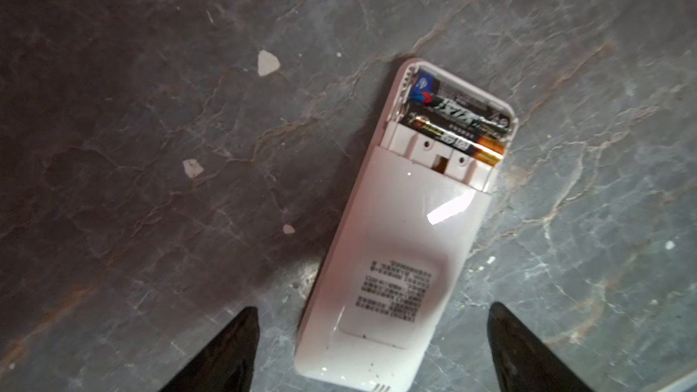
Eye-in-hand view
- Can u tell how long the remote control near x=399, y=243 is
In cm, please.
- 12.6 centimetres
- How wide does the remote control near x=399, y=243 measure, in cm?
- 5.4 centimetres
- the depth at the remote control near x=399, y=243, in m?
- 0.106 metres
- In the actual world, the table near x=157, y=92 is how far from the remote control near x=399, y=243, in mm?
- 106 millimetres
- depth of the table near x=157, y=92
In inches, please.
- 4.0 inches
